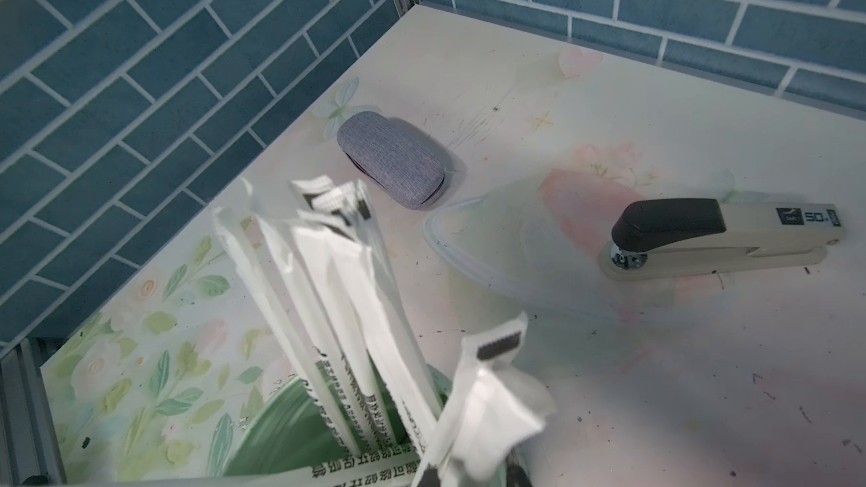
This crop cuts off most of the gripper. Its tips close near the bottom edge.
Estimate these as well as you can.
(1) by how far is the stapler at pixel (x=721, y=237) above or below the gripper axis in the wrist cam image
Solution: up by 1.9 centimetres
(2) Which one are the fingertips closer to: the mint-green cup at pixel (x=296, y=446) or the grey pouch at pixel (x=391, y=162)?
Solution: the mint-green cup
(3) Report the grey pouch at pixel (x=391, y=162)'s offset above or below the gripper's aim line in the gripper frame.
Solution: up by 4.7 centimetres
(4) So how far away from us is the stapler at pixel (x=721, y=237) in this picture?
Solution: 22.7 centimetres
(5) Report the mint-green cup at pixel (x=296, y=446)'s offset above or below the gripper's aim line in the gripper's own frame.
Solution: down by 3.5 centimetres
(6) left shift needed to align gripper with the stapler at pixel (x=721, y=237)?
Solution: no
